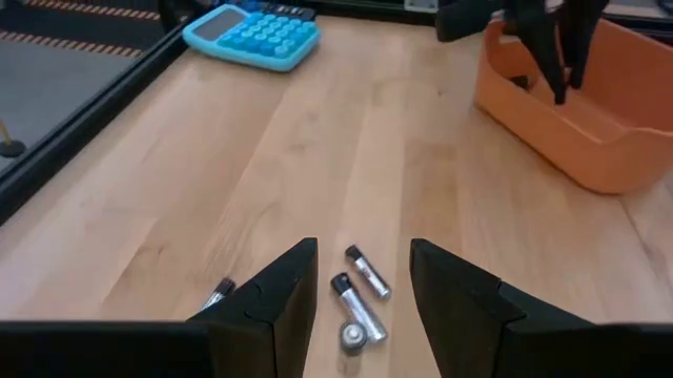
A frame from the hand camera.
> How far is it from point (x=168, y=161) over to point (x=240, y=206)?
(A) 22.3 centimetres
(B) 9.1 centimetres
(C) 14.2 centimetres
(B) 9.1 centimetres
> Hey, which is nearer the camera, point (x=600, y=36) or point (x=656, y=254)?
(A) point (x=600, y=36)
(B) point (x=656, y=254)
(B) point (x=656, y=254)
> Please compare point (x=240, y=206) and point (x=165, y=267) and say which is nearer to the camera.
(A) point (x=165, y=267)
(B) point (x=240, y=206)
(A) point (x=165, y=267)
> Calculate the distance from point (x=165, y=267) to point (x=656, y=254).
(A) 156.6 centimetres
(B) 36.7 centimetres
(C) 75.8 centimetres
(B) 36.7 centimetres
